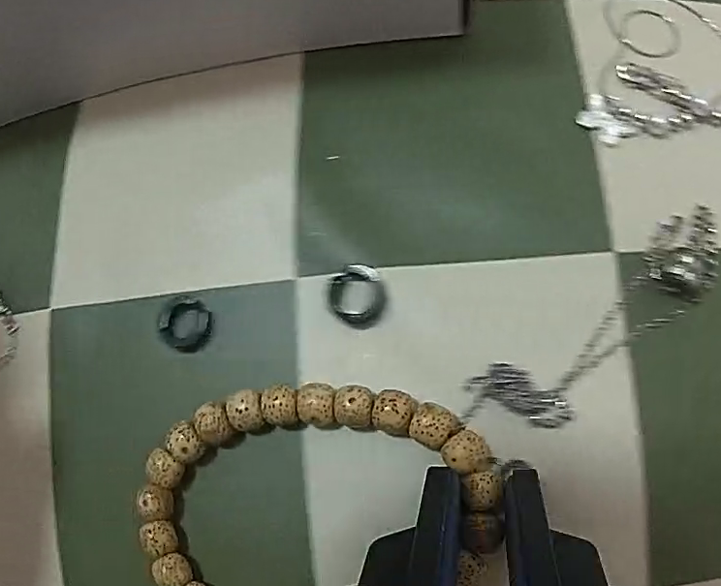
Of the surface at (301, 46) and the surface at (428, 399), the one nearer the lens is the surface at (428, 399).
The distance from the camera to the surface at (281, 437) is 5.4 inches.
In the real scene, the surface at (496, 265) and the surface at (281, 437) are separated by 2.5 inches, point to point.
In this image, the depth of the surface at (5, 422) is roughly 6.0 inches.
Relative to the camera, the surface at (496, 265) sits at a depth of 5.4 inches.
